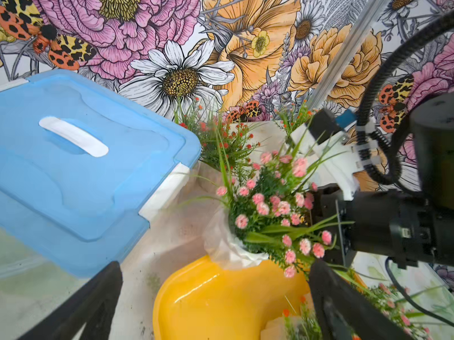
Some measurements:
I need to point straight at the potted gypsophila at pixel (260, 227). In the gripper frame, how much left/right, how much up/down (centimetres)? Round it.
right: 5 centimetres / down: 6 centimetres
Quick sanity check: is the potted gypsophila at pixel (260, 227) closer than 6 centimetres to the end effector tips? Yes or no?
no
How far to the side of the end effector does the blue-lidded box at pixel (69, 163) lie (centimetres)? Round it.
left: 19 centimetres
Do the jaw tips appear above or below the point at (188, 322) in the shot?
above
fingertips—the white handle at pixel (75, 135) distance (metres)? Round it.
approximately 0.29 metres
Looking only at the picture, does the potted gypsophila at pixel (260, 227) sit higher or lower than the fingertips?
higher
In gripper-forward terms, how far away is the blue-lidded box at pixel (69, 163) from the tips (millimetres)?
approximately 161 millimetres
